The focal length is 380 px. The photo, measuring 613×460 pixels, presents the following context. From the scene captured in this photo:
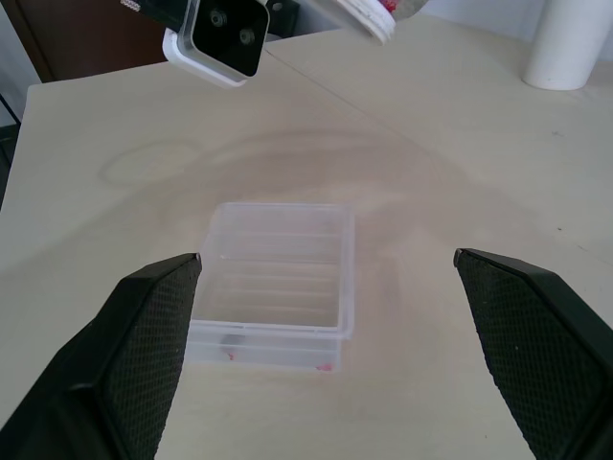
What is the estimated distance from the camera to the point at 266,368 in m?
0.218

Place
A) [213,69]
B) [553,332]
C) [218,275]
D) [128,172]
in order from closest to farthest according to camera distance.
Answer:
[553,332] → [213,69] → [218,275] → [128,172]

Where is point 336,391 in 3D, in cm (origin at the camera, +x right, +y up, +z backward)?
(2.1, -8.9, -20.5)

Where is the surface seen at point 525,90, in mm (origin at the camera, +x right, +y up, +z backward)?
(311, 190, -509)

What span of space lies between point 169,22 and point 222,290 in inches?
6.62

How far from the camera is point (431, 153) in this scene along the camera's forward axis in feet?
1.304

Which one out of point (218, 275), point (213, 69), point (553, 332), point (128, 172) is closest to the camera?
point (553, 332)

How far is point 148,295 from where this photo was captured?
7.0 cm

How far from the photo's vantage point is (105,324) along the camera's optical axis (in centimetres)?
6.3

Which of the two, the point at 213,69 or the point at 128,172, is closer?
the point at 213,69

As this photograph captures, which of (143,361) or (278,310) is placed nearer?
(143,361)

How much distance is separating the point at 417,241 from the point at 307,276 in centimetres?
9.2

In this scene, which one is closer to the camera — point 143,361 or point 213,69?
point 143,361

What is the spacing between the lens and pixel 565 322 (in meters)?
0.062

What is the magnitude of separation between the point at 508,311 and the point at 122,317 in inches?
2.97

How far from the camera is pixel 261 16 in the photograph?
19.8cm

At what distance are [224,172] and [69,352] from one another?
341 millimetres

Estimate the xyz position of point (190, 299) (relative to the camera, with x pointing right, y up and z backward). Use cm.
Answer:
(-2.7, -1.8, -9.4)

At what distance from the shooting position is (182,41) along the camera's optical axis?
18.1 cm

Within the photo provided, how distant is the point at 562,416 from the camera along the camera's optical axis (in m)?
0.062

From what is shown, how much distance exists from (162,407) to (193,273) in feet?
0.112

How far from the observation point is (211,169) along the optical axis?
39.4 centimetres

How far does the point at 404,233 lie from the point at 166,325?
25.0 cm
